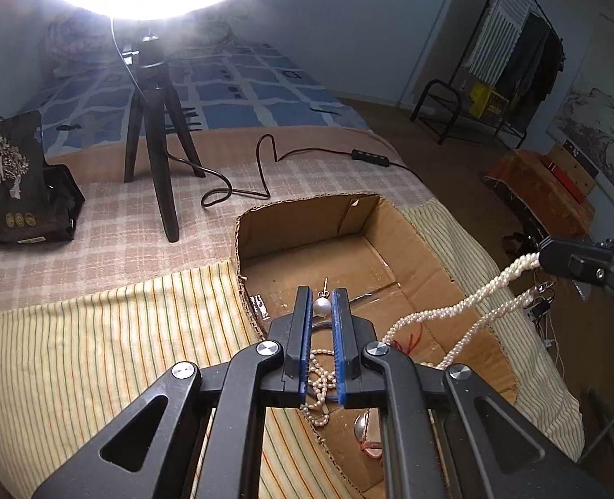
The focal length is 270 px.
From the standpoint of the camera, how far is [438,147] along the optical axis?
1.516 m

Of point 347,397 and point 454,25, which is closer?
point 347,397

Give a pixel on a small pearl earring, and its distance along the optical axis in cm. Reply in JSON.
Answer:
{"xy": [322, 306], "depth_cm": 12.3}

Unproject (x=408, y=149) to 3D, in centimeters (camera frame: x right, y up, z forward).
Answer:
(56.5, 55.4, 136.4)

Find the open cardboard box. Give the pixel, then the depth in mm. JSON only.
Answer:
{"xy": [305, 217], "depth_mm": 262}

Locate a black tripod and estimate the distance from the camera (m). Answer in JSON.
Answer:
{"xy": [156, 147], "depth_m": 0.216}

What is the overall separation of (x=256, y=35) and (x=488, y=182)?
1.626 m

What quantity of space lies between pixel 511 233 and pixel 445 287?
1.251 meters

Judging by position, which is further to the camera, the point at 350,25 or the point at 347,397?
the point at 350,25

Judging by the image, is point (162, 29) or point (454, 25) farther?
point (454, 25)

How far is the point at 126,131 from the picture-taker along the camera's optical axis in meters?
0.379

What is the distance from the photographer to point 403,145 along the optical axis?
1.385 m

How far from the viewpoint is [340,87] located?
1.613 metres

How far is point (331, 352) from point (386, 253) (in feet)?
0.429

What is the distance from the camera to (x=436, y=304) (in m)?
0.249

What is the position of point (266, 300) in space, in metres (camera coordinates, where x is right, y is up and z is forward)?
(-0.036, -0.045, 0.238)

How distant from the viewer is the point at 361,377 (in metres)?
0.074

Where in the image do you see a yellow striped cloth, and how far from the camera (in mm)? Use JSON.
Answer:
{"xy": [99, 344], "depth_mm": 171}

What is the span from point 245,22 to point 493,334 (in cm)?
107.5

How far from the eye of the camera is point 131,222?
0.259 metres

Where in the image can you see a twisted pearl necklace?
(472, 301)

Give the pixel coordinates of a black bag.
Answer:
[5, 185]

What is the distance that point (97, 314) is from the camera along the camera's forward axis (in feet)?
0.608
